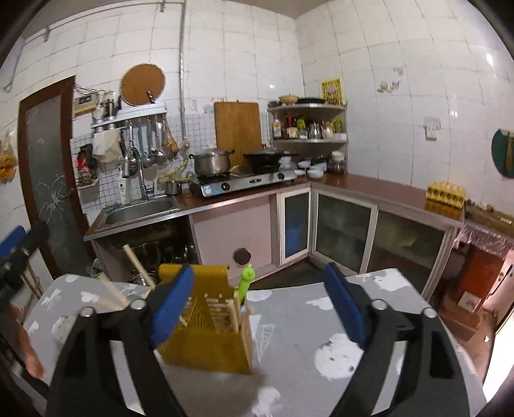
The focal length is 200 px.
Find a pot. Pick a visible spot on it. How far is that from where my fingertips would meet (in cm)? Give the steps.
Where the fingertips would meet: at (259, 265), depth ≈ 12.9 cm
Pot: at (213, 161), depth ≈ 121.0 cm
Ahead = object depth - fingertip depth = 121.0 - 12.9 = 108.1 cm
Right of the fingertips ≈ -28.4 cm
Down from the fingertips ≈ -34.9 cm
Straight-line distance = √(ahead² + right² + down²) = √(108.1² + (-28.4)² + (-34.9)²) = 117.1 cm
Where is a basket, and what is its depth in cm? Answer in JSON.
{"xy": [215, 341], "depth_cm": 20.0}
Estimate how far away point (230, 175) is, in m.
1.30
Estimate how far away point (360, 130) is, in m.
1.51
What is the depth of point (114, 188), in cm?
122.1
